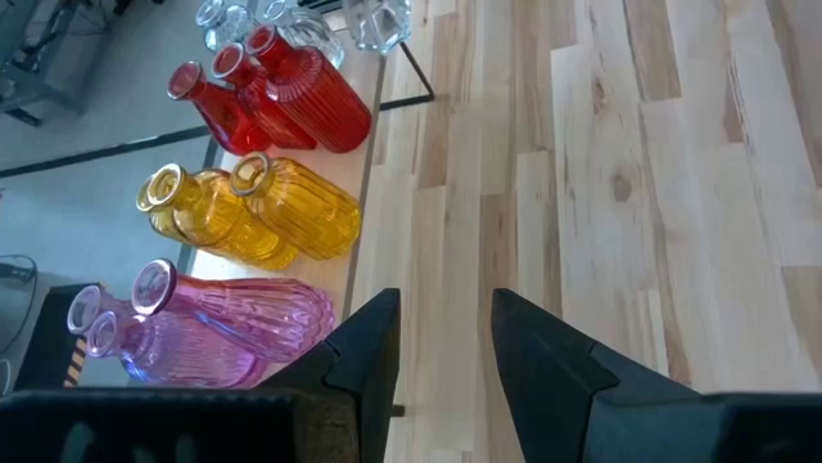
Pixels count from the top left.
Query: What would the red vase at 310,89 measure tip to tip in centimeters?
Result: 12.9 cm
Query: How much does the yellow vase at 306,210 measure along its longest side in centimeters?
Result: 11.2 cm
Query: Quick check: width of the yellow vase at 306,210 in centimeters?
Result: 5.3 cm
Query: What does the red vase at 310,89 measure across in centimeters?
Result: 5.6 cm
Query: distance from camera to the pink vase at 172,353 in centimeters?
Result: 29.1 cm
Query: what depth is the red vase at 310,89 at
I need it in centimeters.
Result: 34.0 cm
